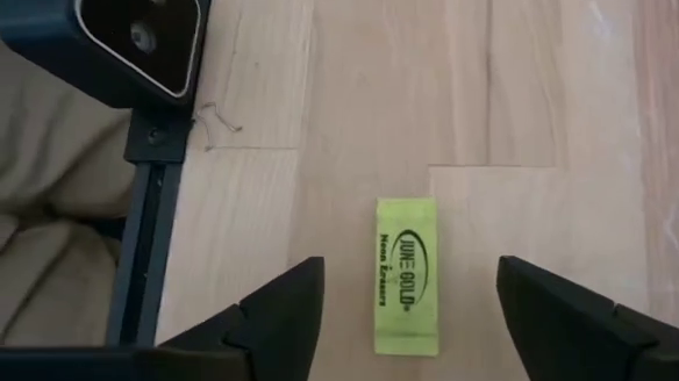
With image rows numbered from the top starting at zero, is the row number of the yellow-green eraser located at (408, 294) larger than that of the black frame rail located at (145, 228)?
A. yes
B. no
A
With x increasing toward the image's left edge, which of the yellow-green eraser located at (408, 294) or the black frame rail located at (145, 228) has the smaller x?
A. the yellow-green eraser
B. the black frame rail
A
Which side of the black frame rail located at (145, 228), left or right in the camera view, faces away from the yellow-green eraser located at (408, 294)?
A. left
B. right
A
